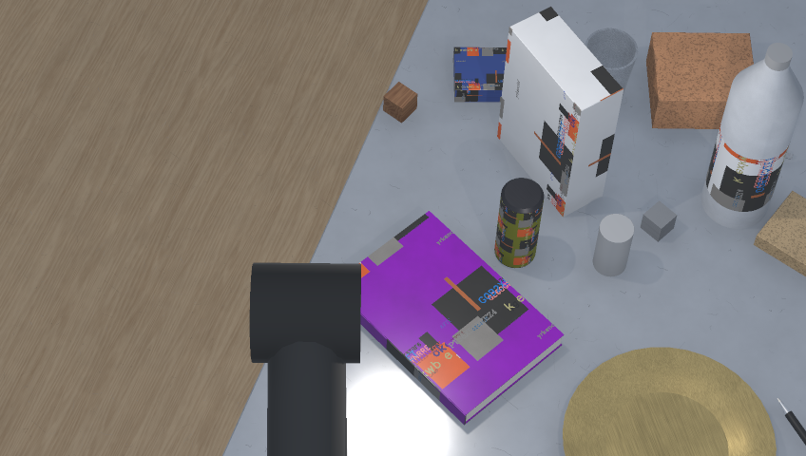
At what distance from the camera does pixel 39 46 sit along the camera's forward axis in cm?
374.5

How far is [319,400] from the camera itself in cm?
145.1

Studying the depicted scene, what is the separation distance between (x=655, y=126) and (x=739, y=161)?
0.22 metres

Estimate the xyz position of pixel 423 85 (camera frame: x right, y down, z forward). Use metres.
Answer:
(0.028, -0.195, 2.561)

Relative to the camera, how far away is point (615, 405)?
2291mm

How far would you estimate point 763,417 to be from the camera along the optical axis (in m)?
2.27

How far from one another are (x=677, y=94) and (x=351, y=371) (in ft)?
1.89

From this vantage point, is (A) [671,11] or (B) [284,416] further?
(A) [671,11]

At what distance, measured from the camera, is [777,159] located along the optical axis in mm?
2326

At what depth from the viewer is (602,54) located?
8.237 feet

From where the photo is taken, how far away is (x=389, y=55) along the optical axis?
3751mm

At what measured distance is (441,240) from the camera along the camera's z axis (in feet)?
7.85

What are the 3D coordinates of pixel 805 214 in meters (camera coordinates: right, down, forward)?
(0.519, -0.018, 2.429)

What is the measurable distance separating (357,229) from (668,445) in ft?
1.60

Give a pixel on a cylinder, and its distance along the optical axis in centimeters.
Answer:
(613,244), 233.6 centimeters

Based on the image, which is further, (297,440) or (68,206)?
(68,206)

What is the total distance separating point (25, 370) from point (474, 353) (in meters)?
1.29

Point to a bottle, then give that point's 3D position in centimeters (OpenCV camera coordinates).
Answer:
[753, 141], at (42.5, -10.6, 228.4)

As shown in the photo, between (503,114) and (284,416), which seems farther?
(503,114)
